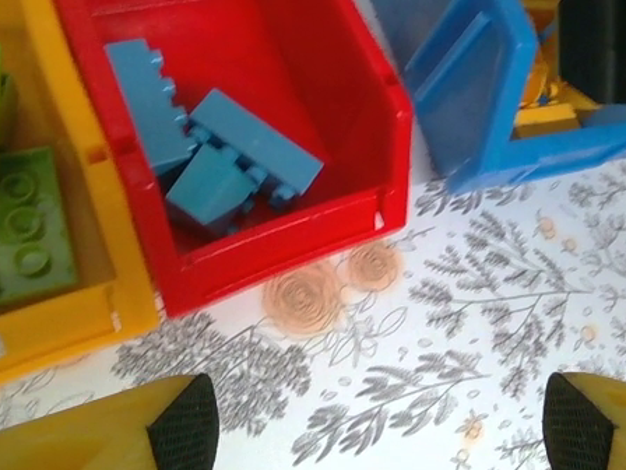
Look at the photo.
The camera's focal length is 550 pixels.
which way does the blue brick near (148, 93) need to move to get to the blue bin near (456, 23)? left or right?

right

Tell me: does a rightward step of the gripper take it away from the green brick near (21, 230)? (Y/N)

Y

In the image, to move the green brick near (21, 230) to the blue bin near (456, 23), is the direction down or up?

up

